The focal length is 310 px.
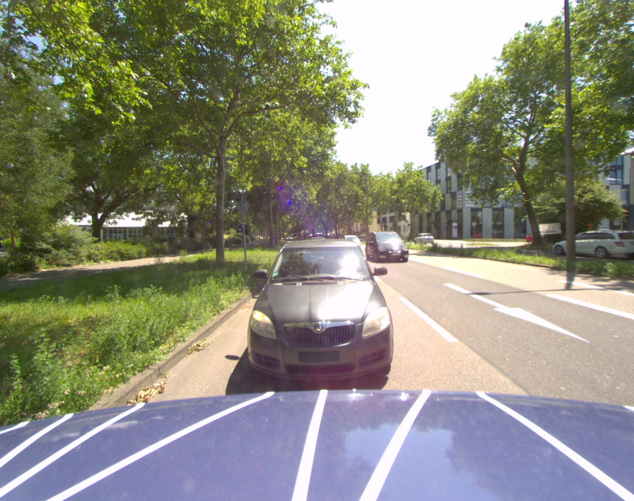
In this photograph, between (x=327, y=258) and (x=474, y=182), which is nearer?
(x=327, y=258)

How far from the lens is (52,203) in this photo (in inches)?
549

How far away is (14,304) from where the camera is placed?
6.87m

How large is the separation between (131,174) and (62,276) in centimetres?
512

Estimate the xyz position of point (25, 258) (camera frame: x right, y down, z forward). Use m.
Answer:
(-12.14, 0.31, 13.10)

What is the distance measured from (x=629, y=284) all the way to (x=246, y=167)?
1726 cm

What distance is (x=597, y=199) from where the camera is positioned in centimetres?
3232

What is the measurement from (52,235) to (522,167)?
32.7 m

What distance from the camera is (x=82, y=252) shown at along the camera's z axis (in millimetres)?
15669

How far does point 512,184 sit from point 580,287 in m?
26.6

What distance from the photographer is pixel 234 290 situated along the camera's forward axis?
781cm

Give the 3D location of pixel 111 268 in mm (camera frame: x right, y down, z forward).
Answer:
(-10166, 866, 15495)

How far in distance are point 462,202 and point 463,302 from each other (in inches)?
2406

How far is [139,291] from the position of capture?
7.81 m

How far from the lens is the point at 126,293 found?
7992mm

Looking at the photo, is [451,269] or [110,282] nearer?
[110,282]

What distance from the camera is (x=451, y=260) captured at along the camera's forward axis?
56.2 ft

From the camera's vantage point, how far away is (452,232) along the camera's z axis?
57.7 meters

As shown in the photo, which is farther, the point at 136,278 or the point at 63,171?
the point at 63,171

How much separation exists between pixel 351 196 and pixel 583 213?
117ft

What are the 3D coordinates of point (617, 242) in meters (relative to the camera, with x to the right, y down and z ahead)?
(14.91, -0.41, 14.72)

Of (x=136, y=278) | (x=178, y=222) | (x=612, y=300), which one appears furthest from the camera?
(x=178, y=222)

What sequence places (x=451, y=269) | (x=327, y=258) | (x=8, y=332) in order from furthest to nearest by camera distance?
(x=451, y=269) > (x=8, y=332) > (x=327, y=258)
